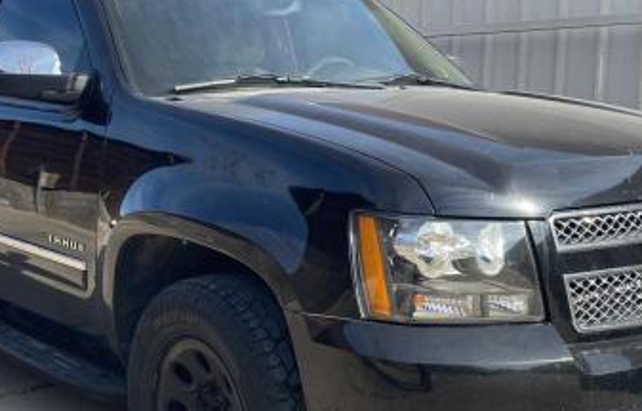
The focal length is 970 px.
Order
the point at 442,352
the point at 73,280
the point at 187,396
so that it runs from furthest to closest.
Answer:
the point at 73,280, the point at 187,396, the point at 442,352

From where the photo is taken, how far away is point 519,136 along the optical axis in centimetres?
275

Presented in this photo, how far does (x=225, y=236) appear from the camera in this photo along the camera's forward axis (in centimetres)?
267

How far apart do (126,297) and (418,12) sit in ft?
17.4

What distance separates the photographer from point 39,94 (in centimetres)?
338

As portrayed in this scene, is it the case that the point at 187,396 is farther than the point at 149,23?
No

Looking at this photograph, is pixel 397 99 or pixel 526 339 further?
pixel 397 99

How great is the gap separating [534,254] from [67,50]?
2.03 m

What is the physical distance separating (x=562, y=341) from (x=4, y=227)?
2.29 m

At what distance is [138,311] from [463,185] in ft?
4.43

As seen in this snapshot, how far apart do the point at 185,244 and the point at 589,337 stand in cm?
124

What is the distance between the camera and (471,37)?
761cm

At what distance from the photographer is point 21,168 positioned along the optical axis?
3635mm

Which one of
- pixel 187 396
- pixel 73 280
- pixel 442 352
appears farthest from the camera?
pixel 73 280

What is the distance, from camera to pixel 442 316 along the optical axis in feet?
7.70

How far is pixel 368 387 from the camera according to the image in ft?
7.61

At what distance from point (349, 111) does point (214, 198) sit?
1.73 feet

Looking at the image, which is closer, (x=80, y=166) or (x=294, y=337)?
(x=294, y=337)

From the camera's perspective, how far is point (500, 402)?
2.29 m

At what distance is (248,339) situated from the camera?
2.58m

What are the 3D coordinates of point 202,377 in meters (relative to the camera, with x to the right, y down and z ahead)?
(-0.34, 0.50, 2.83)

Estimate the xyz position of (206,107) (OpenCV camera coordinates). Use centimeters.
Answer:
(-35, -30, 301)

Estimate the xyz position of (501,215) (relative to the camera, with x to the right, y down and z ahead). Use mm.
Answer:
(448, 26, 2386)
